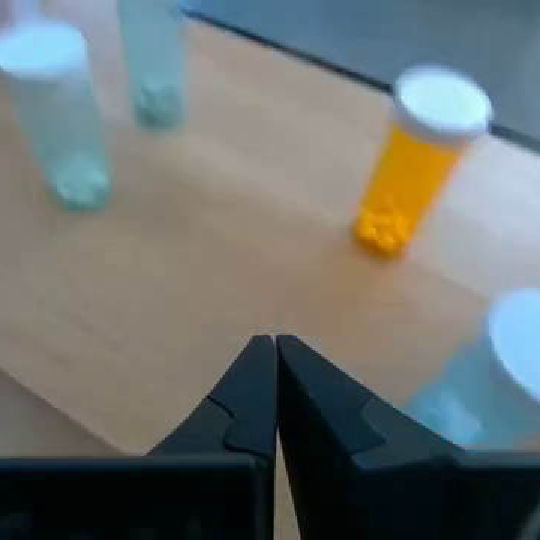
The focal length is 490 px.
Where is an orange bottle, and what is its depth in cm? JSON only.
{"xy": [443, 105], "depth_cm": 13.3}
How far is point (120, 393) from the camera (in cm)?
14.8
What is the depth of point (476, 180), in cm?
20.9
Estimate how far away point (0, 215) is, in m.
0.183
